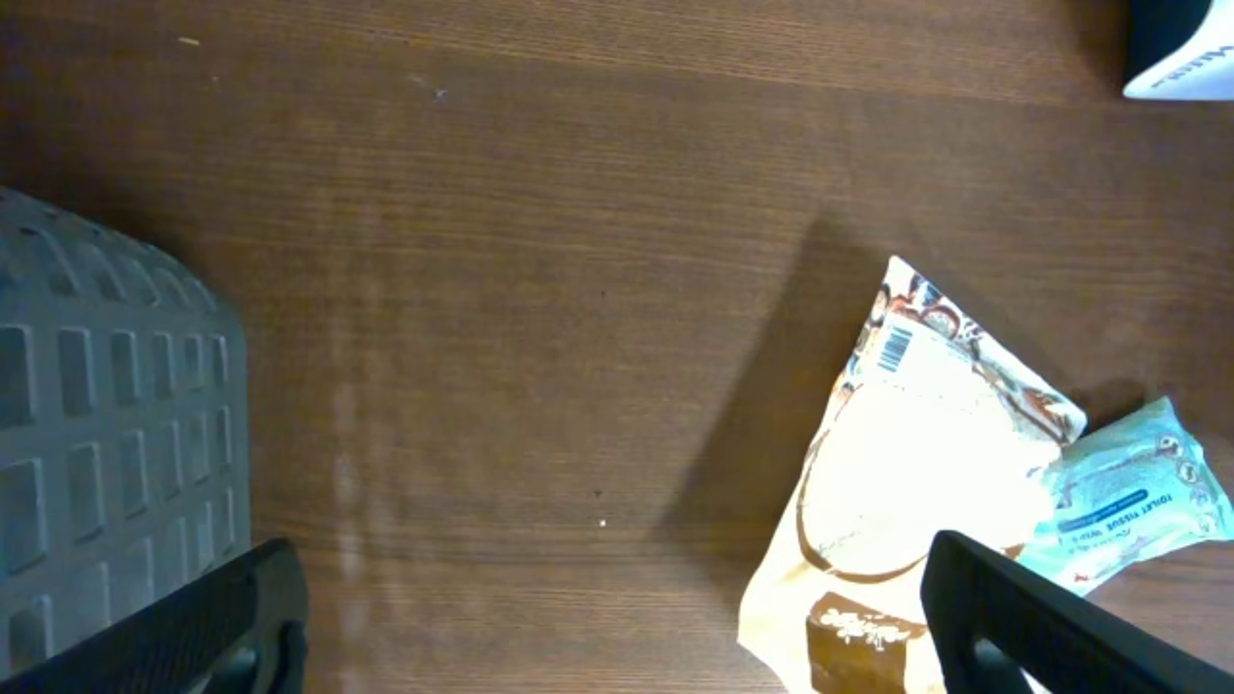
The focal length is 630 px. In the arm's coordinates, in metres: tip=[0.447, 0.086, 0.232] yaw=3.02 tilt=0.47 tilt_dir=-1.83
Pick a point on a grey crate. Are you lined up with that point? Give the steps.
Grey crate: at (97, 425)
Spot straight below the gripper: (586, 413)
Offset right in the image ≈ -0.158 m
Offset up in the image ≈ 0.009 m
Image right, in the arm's axes = (cos(yaw), sin(yaw)) = (cos(3.02), sin(3.02)) = (-0.993, 0.121)
Image up, in the arm's axes = (-sin(yaw), cos(yaw)) = (-0.121, -0.993)
Move = offset right × image right + offset up × image up = -0.158 × (-0.993, 0.121) + 0.009 × (-0.121, -0.993) = (0.156, -0.028) m
New position = tip + move = (0.447, 0.086) + (0.156, -0.028) = (0.603, 0.058) m
Distance to move = √(0.156² + (-0.028)²) = 0.158 m
Lined up (within 0.02 m)? 0.158 ≥ 0.02, so no
